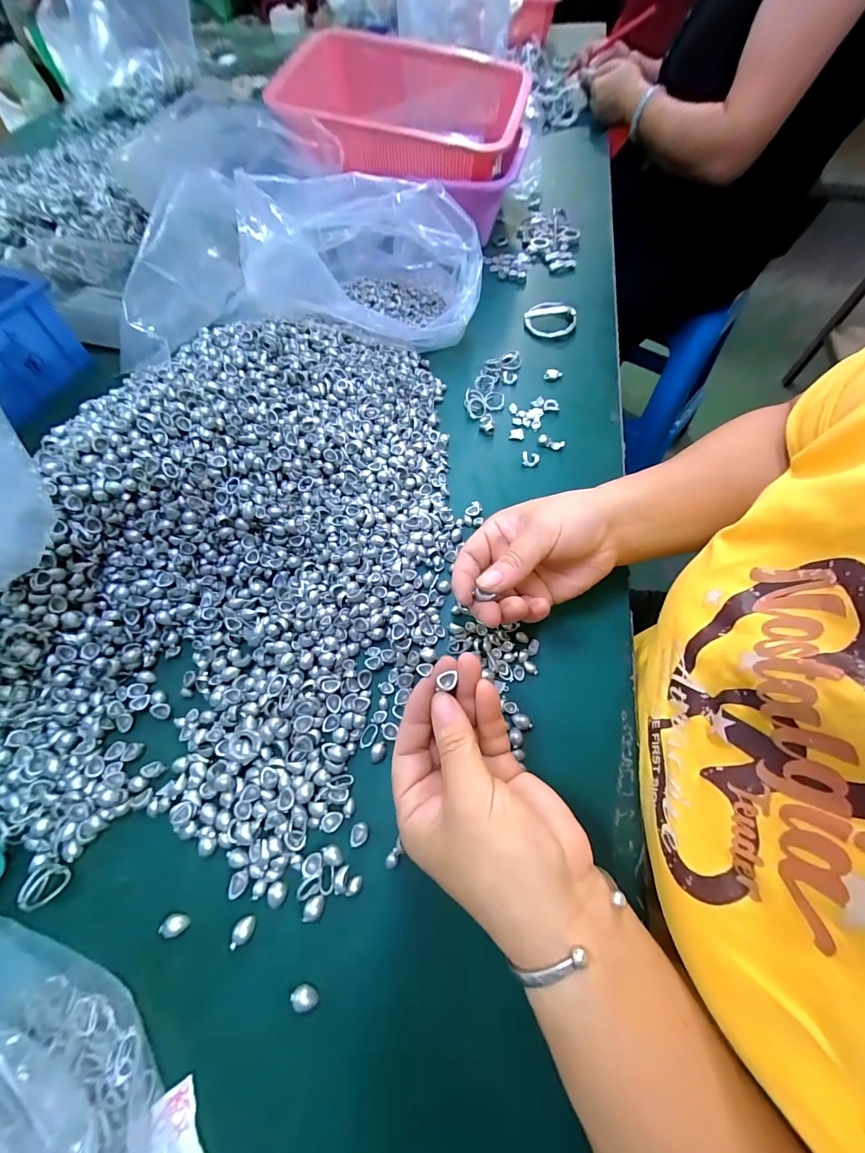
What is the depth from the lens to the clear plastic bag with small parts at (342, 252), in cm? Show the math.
Opposite edges: (240, 246), (482, 274)
Actual span across the view ≈ 25.7 cm
Apparent span = √((482 - 240)² + (274 - 246)²) = 244 px
Focal length ≈ 390 px
Depth = focal length · actual span / apparent span = 390 · 25.7 / 244 = 41.1 cm
